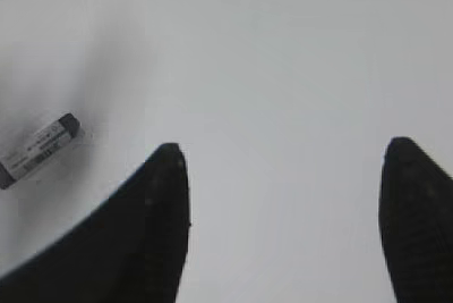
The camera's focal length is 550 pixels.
Quick one: lateral offset from the jaws to the eraser in inches? Tell me briefly.
Just about 6.5 inches left.
Camera distance of the eraser in inches? Tell me briefly.
That's 14.8 inches.
